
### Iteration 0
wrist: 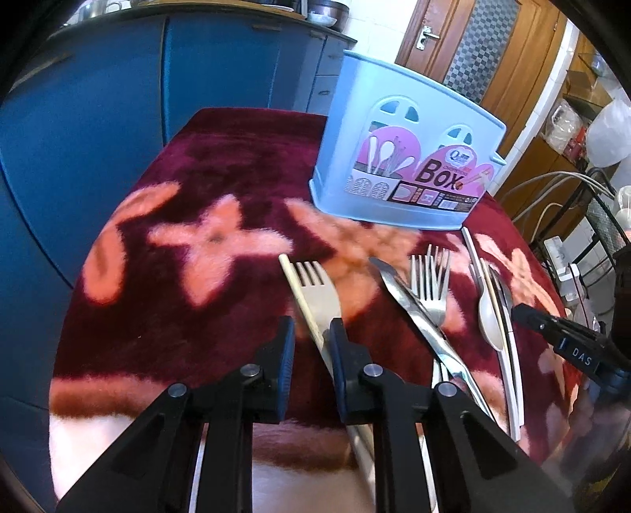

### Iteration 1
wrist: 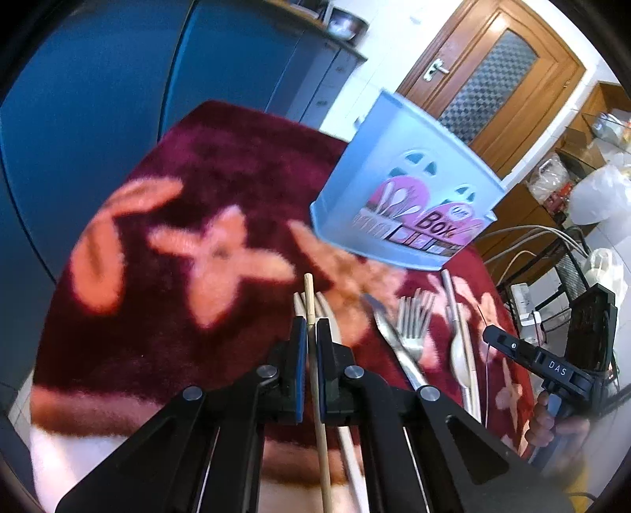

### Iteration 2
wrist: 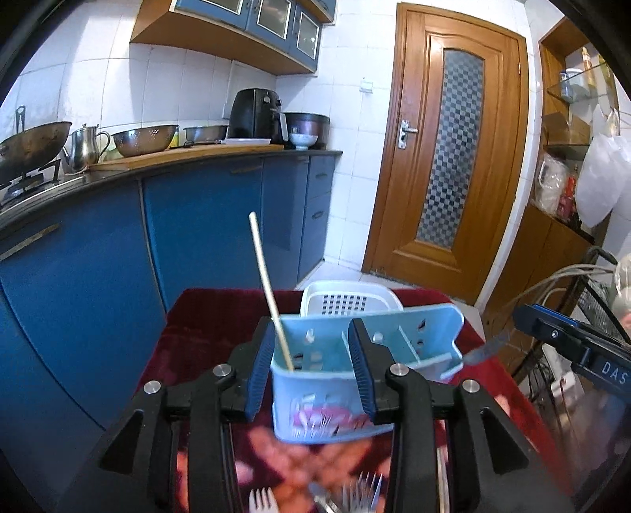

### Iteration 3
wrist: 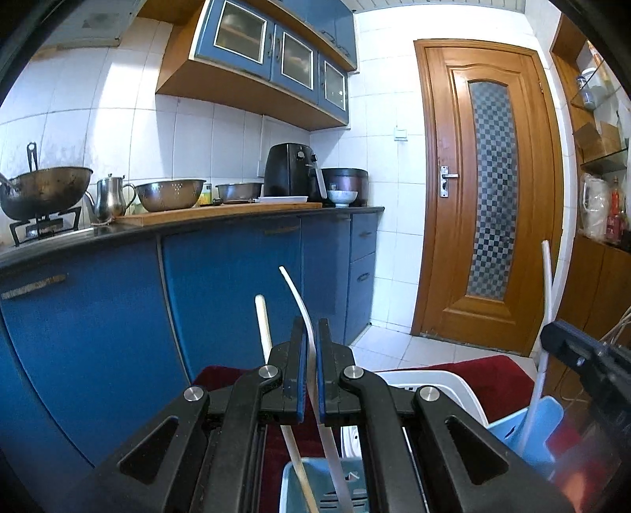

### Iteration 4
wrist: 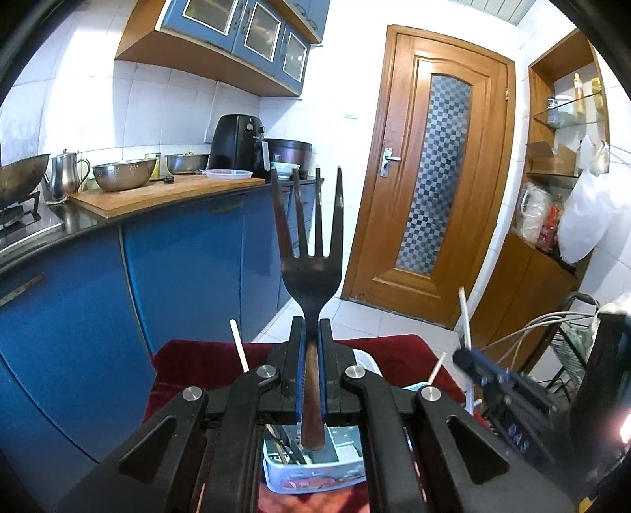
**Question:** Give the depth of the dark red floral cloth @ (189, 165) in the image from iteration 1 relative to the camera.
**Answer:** 19.8 cm

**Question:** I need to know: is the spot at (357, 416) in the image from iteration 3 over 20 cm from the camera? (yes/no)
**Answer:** No

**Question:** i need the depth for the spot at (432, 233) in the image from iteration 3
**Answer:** 126.7 cm

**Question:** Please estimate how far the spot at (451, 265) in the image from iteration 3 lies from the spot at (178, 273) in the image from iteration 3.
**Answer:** 133.6 cm

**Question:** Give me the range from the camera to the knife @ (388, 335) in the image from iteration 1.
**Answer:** 17.0 cm

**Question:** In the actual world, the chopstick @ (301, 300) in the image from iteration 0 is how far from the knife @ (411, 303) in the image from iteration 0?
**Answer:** 7.5 cm

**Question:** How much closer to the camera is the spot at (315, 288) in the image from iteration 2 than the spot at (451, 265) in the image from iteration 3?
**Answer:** 89.8 cm

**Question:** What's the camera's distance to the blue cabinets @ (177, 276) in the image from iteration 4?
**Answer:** 58.7 cm

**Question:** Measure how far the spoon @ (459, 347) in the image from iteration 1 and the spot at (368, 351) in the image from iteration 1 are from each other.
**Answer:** 10.9 cm

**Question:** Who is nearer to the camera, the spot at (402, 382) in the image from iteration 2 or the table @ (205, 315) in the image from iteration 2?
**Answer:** The spot at (402, 382) in the image from iteration 2

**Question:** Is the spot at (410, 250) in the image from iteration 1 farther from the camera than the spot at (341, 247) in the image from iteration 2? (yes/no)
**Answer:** No

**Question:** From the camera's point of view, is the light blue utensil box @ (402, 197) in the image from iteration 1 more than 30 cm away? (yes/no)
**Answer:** No

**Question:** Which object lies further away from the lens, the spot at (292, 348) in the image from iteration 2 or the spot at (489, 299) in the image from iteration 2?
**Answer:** The spot at (489, 299) in the image from iteration 2

